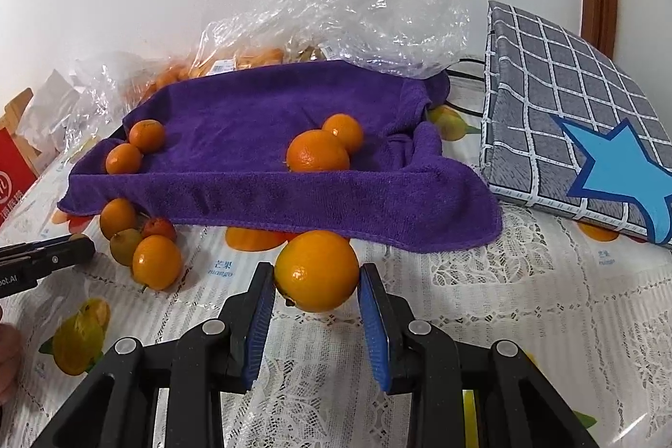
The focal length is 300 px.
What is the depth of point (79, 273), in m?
0.180
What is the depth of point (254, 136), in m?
0.273
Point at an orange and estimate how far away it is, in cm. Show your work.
Pixel: (314, 151)
Edge pixels: (287, 150), (345, 150)
Size in the image = 345 − 287 = 58 px
True size ≈ 3.6 cm
Depth = focal length × true size / size in the image = 300 × 3.6 / 58 = 18.6 cm
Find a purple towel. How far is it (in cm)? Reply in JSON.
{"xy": [208, 149], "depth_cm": 27.0}
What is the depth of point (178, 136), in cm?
30.5
